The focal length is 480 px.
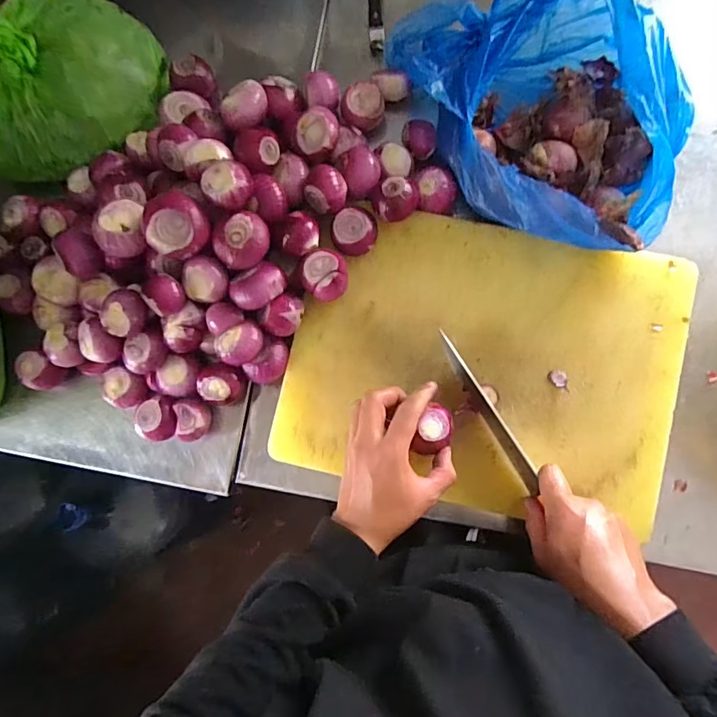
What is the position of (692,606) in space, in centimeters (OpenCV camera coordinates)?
(81.1, 60.3, 110.5)

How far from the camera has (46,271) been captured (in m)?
0.536

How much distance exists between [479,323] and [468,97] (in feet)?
0.758

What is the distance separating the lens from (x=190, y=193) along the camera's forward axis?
0.497 metres

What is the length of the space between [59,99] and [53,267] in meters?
0.179

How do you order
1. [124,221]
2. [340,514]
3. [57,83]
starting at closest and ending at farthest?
[340,514]
[124,221]
[57,83]

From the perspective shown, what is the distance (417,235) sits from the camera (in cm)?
53.4

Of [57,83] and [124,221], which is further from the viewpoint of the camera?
[57,83]

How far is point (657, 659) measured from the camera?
320 mm

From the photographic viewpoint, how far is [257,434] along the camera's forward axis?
1.828ft

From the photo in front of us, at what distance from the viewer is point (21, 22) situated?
1.761ft

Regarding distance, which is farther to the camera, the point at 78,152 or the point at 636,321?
the point at 78,152

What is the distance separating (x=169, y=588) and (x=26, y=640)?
0.314 metres

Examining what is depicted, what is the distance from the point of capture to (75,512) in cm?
90.2

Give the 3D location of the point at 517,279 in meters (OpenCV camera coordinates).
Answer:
(0.172, -0.082, 0.514)

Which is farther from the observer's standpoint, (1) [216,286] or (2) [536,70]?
(2) [536,70]

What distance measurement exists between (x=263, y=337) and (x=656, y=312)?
1.353 feet

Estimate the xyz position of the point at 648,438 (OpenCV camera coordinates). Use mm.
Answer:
(296, 83, 474)

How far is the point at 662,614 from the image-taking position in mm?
340

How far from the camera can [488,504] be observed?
1.607 feet

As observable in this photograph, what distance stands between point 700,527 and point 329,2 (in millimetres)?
750

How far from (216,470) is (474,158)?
441mm

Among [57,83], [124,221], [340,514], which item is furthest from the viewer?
[57,83]
